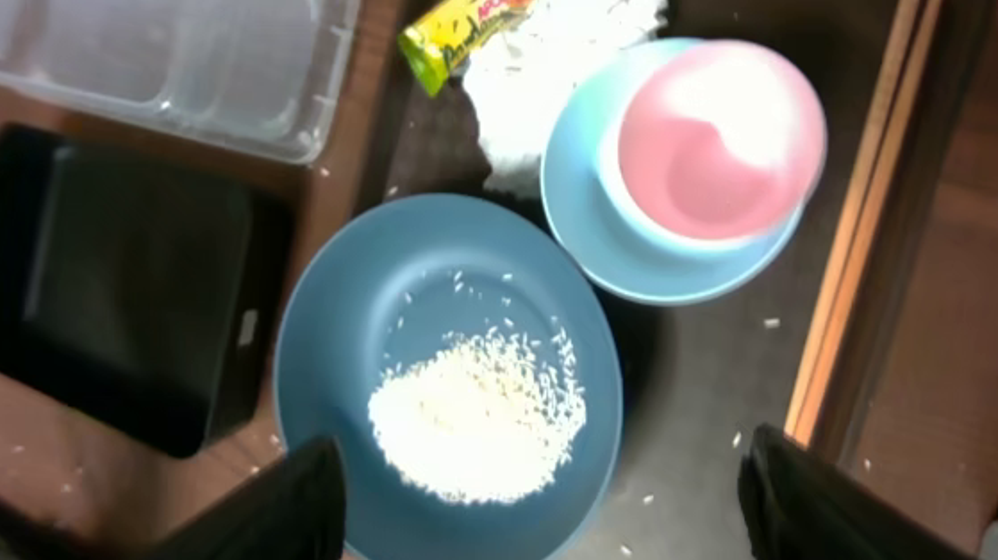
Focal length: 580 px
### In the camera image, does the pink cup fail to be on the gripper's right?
No.

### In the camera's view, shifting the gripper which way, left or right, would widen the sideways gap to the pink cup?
Left.

